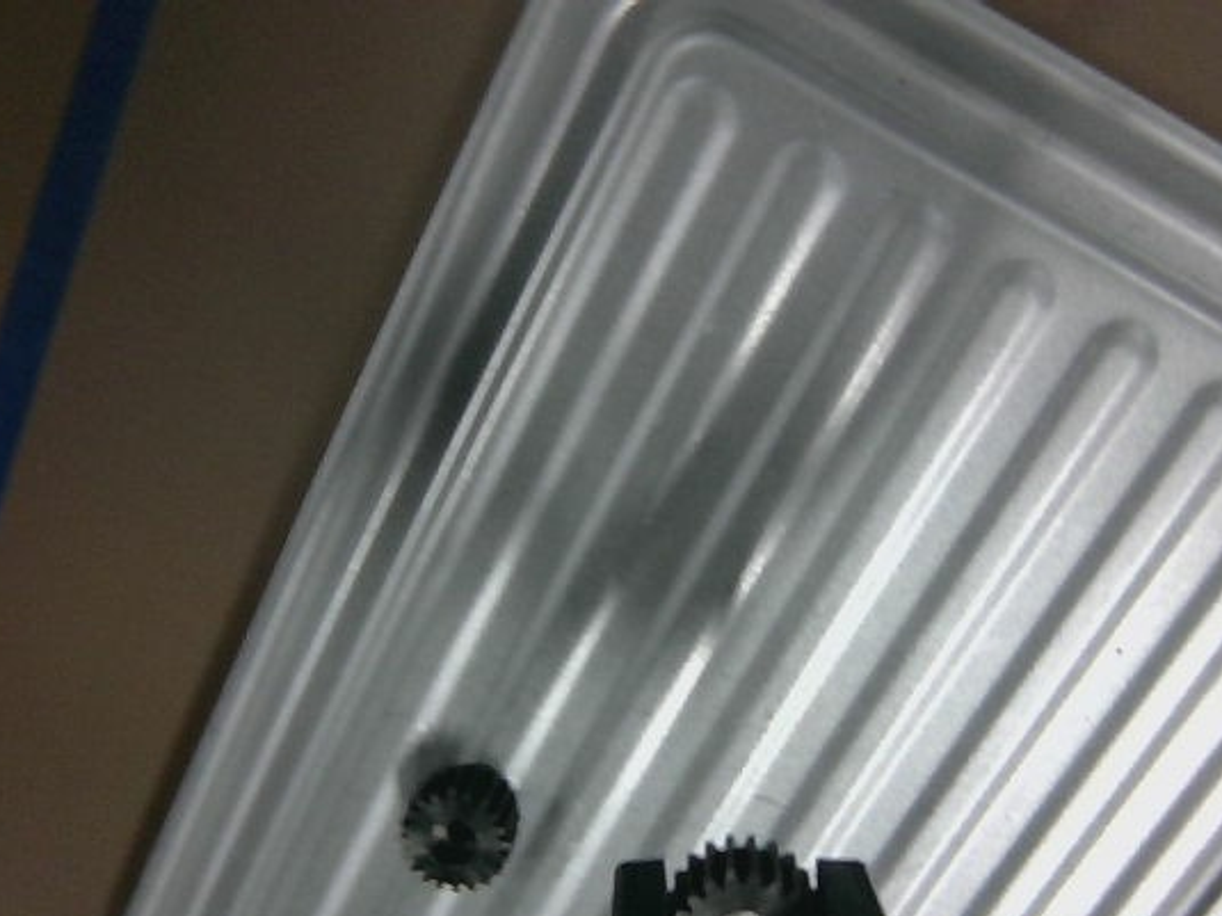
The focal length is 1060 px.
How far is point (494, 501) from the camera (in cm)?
19.7
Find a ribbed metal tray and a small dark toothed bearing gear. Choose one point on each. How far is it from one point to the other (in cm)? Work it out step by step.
Ribbed metal tray: pixel (857, 458), depth ≈ 18.8 cm
Small dark toothed bearing gear: pixel (462, 816), depth ≈ 19.8 cm
Gap in the image plane ≈ 9.8 cm
Depth gap = 19.8 − 18.8 = 1.0 cm
Distance = √(gap in the image plane² + depth gap²) = √(9.8² + 1.0²) = 9.9 cm
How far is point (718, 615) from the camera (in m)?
0.198
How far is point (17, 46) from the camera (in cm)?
18.8
